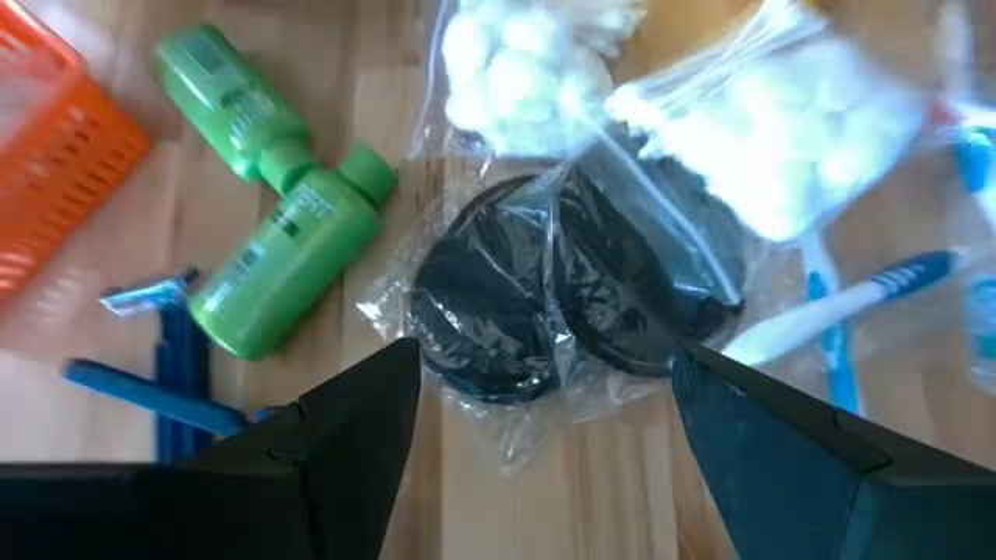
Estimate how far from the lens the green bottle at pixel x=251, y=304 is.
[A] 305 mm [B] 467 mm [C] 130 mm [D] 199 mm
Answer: D
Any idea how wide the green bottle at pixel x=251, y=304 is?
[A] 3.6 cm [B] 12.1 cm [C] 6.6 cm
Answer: A
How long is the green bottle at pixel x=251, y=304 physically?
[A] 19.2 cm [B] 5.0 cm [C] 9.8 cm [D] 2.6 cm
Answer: C
